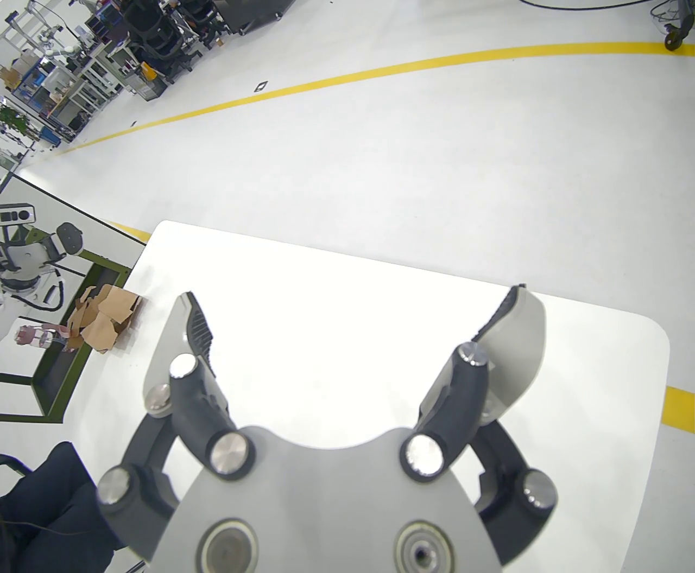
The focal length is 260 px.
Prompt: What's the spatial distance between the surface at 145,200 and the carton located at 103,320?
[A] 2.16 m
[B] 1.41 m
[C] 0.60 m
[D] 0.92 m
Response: [A]

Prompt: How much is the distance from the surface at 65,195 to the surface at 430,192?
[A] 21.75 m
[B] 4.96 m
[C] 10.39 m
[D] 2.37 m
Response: [B]

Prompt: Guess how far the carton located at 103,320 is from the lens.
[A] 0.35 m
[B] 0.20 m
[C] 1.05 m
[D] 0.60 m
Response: [D]

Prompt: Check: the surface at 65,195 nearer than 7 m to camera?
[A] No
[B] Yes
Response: [B]

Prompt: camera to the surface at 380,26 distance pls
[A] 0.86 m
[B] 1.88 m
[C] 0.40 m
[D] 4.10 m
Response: [B]

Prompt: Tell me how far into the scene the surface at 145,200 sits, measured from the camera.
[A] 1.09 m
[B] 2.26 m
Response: [B]

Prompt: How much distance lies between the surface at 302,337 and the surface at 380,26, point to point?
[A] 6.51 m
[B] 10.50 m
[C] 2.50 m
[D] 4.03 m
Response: [C]

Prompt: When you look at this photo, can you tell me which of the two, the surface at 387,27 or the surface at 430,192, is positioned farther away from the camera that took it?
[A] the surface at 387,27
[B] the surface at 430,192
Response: [A]

